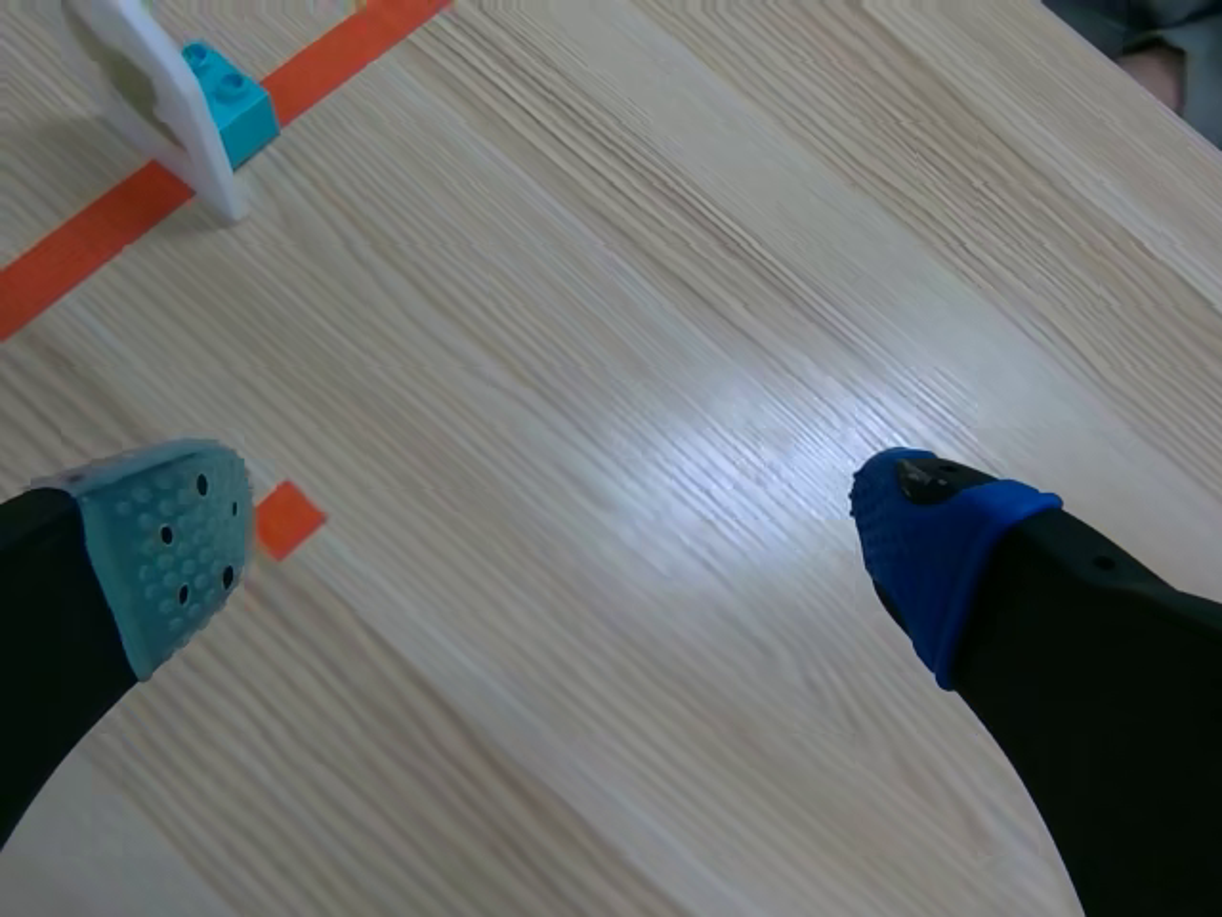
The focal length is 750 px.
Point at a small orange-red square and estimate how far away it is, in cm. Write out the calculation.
Location: (287, 516)
Endpoints: (261, 543), (307, 497)
Size in pixels = √((307 − 261)² + (543 − 497)²) = 65 px
Real size ≈ 2.1 cm
Distance from the camera = focal length × real size ÷ size in pixels = 750 × 2.1 ÷ 65 = 24.2 cm
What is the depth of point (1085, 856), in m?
0.076
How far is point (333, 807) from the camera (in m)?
0.233
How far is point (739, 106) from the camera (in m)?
0.320
